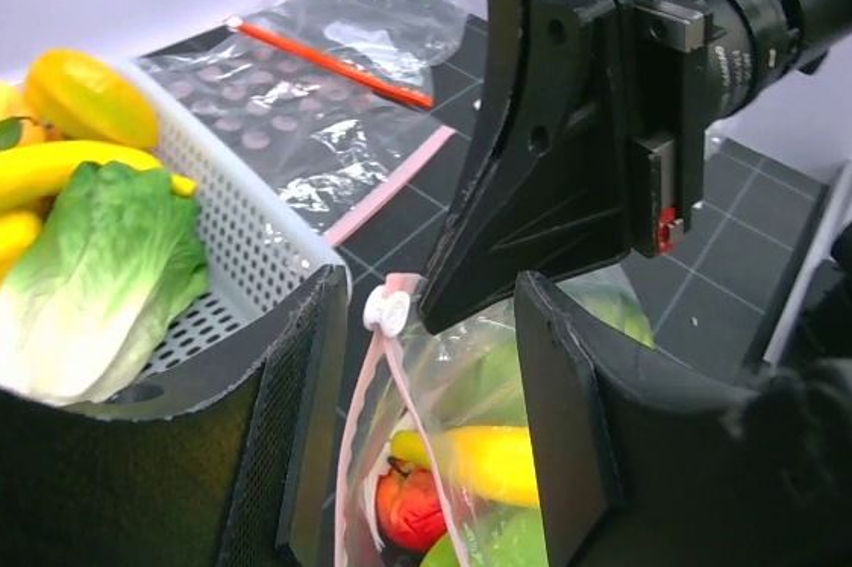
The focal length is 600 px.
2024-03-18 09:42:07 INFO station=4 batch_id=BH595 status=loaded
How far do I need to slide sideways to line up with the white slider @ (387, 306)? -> left by 15 millimetres
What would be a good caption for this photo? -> Black robot grippers work at the zip of a clear bag filled with colourful produce.
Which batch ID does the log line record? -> The log line records batch ID BH595.
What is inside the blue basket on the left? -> The basket is white or pale grey, not blue, and it holds fruit and vegetables.
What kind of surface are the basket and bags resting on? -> A dark surface with a grid of pale lines
